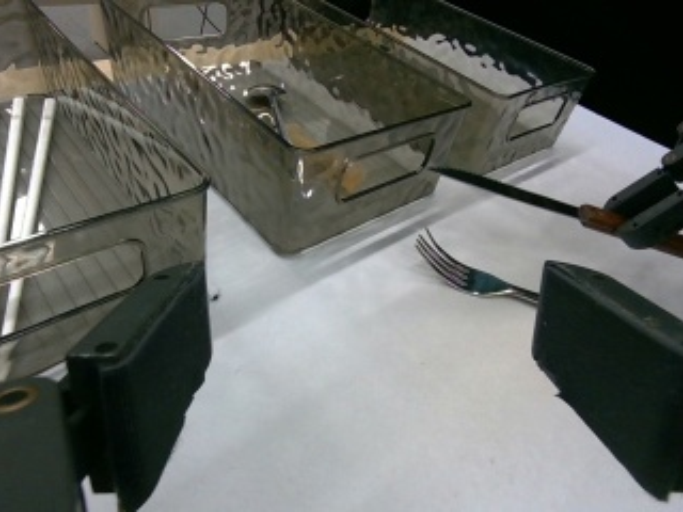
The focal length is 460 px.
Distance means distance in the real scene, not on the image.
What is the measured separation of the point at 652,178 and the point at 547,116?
0.15m

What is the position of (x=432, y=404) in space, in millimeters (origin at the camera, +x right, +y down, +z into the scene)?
(45, 73, 230)

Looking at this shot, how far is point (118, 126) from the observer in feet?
0.87

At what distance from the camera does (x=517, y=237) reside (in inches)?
13.51

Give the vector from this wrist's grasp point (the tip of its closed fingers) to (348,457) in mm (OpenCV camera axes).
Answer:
(-5, 81, 89)

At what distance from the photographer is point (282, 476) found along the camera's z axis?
192 mm

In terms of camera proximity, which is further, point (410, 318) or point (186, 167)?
point (410, 318)

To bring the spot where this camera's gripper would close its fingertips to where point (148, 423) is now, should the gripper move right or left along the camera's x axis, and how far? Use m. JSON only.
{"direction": "left", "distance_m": 0.038}

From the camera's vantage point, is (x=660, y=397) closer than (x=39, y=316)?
Yes

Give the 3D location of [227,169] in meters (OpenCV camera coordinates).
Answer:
(-0.072, -0.055, 0.293)

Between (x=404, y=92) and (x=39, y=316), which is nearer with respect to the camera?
(x=39, y=316)

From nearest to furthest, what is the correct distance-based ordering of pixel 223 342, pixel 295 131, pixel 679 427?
pixel 679 427 → pixel 223 342 → pixel 295 131

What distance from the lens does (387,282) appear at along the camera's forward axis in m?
0.28

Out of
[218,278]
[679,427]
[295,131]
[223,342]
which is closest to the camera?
[679,427]

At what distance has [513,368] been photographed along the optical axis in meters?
0.25

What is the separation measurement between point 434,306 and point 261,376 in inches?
4.43

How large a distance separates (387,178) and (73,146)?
0.752 feet

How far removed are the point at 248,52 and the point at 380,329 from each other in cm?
34.7

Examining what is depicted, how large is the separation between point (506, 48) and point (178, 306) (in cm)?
48.8

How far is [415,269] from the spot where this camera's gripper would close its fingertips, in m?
0.19

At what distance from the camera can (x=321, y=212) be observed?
276mm

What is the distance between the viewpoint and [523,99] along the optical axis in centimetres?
35.3

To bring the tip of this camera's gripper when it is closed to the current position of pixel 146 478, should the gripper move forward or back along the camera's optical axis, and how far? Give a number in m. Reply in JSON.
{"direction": "back", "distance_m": 0.044}

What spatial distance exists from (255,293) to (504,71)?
1.232 feet

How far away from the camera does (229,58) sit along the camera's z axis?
46.3 centimetres

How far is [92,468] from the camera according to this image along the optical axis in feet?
0.22

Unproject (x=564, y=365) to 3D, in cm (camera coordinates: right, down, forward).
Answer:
(4.2, 2.1, 8.7)
